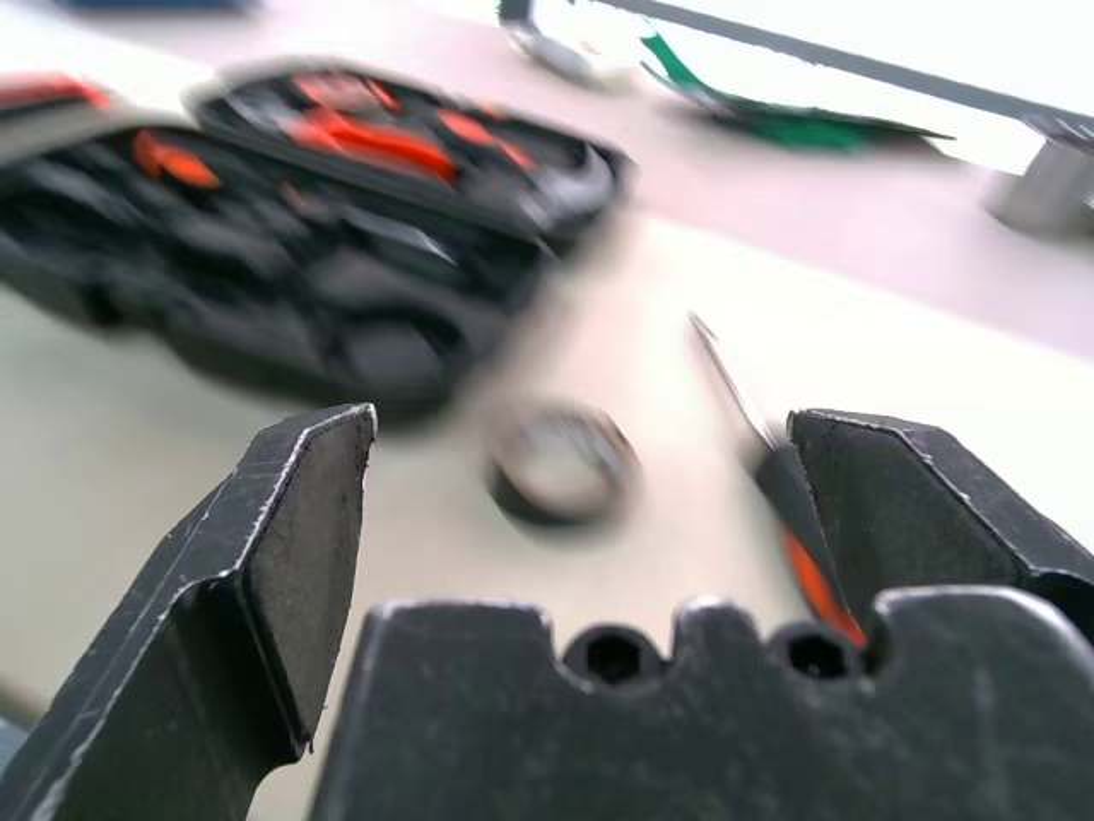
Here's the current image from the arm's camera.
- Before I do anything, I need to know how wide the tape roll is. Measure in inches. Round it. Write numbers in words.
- two inches
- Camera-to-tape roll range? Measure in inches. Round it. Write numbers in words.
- nine inches
